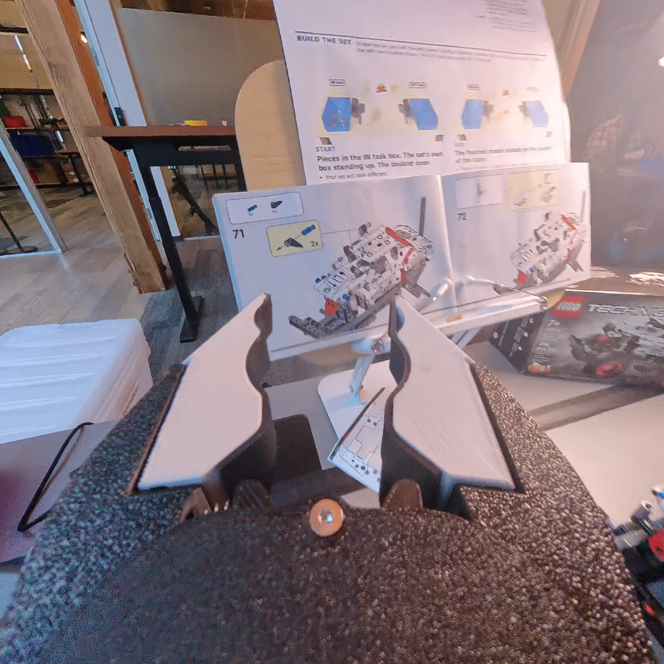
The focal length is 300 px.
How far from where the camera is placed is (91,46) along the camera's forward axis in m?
2.403

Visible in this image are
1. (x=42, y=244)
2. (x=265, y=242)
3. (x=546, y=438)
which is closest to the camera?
(x=546, y=438)

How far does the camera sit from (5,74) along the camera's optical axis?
4259 mm

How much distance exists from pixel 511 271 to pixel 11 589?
472 mm

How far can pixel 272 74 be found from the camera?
0.713 ft

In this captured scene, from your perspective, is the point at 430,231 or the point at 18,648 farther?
the point at 430,231

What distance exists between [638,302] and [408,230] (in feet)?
1.095

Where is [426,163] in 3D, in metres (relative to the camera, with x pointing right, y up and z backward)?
(0.082, 0.148, -0.260)

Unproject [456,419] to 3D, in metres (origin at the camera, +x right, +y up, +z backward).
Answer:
(0.032, -0.022, -0.075)

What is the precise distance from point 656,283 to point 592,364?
125 mm

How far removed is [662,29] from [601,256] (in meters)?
0.313

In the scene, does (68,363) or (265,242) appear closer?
(265,242)

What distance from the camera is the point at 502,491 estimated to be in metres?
0.060

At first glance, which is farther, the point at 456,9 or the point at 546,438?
the point at 456,9

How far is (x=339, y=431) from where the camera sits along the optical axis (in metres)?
0.366

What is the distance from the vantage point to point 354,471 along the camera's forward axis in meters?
0.325

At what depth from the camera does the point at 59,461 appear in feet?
1.133

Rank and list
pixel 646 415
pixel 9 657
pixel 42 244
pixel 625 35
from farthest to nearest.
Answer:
pixel 42 244, pixel 646 415, pixel 625 35, pixel 9 657

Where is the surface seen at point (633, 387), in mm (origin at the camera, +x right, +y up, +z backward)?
(434, -80, -424)

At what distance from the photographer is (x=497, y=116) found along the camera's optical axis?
0.278 metres

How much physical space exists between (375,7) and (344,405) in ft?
1.311

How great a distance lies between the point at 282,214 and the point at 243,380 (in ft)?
0.565

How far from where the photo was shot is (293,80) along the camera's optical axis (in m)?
0.220
